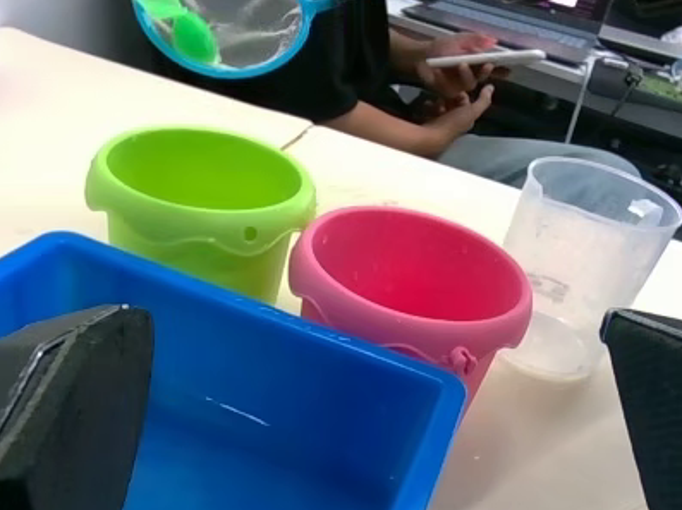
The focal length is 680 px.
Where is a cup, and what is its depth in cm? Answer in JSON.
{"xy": [588, 251], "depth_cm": 39.7}
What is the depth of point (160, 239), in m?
0.324
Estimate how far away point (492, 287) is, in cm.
36.4
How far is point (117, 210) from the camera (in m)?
0.327
